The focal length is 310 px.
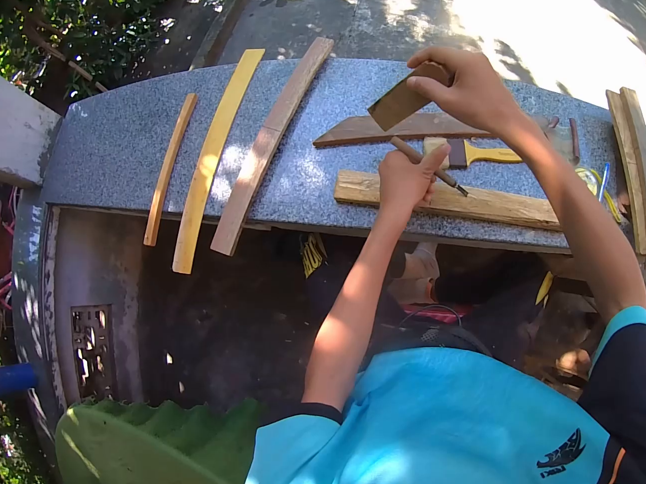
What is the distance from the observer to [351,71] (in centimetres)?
47.6

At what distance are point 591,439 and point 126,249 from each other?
4.941 ft

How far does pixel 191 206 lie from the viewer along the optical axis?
0.493 metres

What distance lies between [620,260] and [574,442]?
0.164m

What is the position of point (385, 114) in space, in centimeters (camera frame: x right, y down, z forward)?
(6.9, -15.0, 33.5)

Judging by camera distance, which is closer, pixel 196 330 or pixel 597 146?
pixel 597 146

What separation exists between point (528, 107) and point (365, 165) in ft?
1.041

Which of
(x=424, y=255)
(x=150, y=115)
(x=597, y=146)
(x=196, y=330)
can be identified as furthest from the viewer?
(x=196, y=330)

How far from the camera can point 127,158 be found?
0.555 meters

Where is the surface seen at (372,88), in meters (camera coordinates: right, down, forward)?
(0.074, -0.257, 0.466)

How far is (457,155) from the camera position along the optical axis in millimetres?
420

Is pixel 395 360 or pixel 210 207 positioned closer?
pixel 395 360

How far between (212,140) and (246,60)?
0.576ft

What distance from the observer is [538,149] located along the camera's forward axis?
20.4 centimetres

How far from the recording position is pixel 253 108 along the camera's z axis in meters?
0.502

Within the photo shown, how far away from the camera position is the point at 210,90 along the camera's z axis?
20.75 inches

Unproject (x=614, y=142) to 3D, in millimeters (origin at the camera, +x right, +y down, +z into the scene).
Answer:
(557, -201, 374)

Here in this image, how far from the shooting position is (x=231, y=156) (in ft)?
1.623

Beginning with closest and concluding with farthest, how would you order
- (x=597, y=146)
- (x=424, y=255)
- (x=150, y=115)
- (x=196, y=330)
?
(x=597, y=146), (x=150, y=115), (x=424, y=255), (x=196, y=330)

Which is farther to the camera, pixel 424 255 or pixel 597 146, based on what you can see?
pixel 424 255

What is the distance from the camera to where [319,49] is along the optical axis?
469 millimetres

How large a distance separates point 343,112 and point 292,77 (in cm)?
11.2

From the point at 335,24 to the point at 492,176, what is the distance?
169.1 cm
